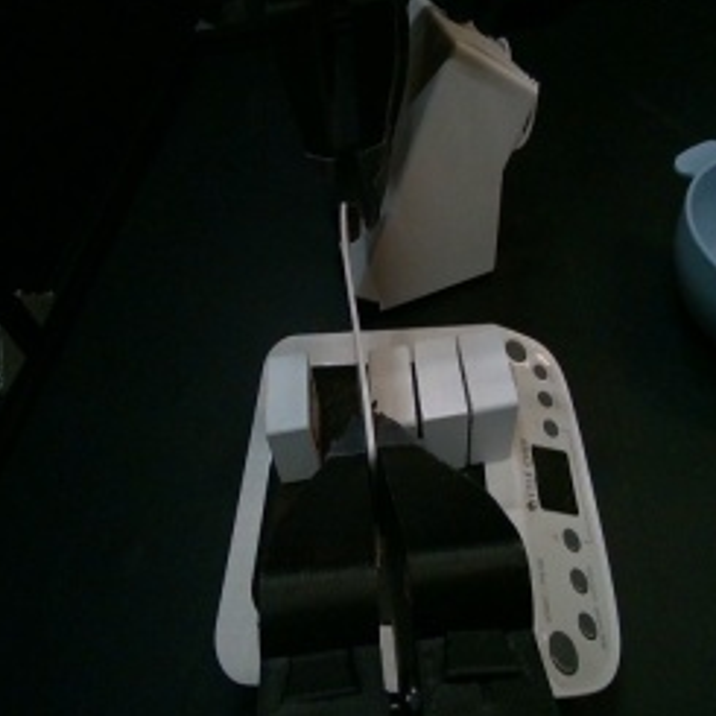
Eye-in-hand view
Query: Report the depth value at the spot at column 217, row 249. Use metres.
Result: 0.356
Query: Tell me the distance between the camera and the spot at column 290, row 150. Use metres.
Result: 0.417
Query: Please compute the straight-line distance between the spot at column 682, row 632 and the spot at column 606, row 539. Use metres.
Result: 0.038
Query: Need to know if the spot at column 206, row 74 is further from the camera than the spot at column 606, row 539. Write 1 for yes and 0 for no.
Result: 1
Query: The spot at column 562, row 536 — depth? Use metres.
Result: 0.207
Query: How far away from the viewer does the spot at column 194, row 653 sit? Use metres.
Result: 0.208
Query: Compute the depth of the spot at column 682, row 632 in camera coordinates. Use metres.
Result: 0.188
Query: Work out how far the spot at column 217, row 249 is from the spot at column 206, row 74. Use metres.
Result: 0.257
